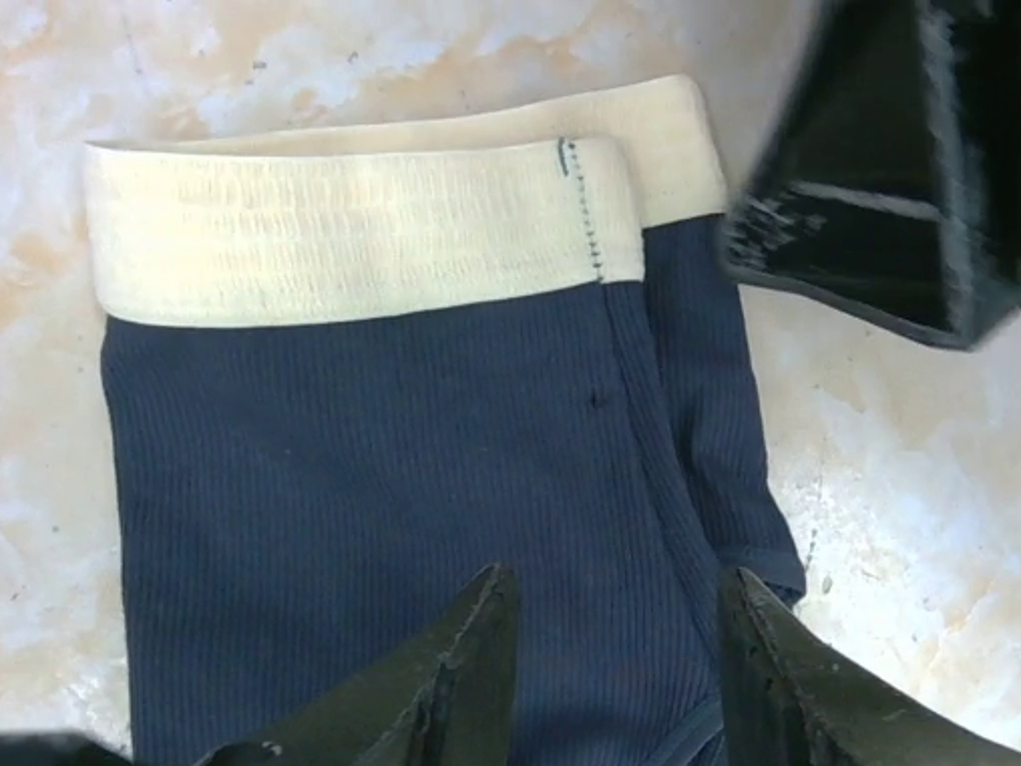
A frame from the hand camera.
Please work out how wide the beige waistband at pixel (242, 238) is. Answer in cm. It measures about 3.8 centimeters.
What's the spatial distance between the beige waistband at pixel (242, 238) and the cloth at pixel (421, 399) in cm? Close to 5.5 centimeters.
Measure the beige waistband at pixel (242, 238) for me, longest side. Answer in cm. I make the beige waistband at pixel (242, 238) about 13.0 centimeters.
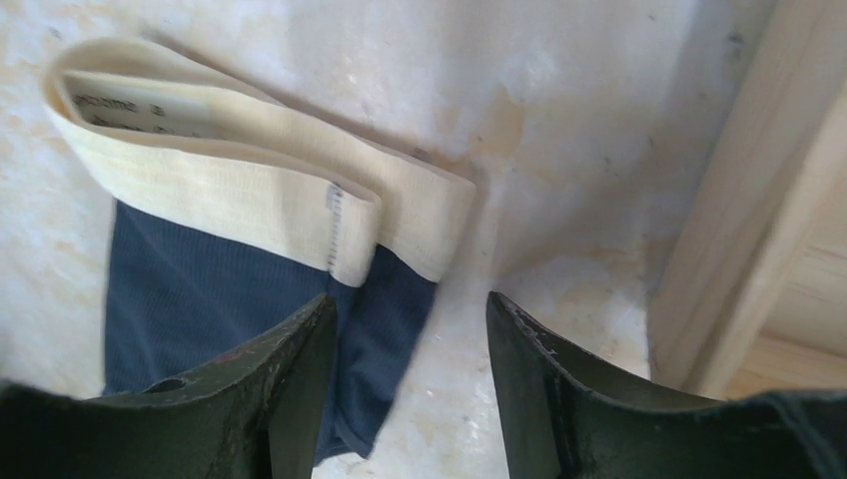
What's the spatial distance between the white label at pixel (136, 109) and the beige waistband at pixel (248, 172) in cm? Close to 5.2 centimeters.
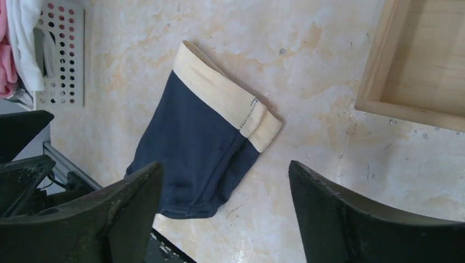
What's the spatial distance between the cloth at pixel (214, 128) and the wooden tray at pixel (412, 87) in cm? Close to 16.8 centimeters.
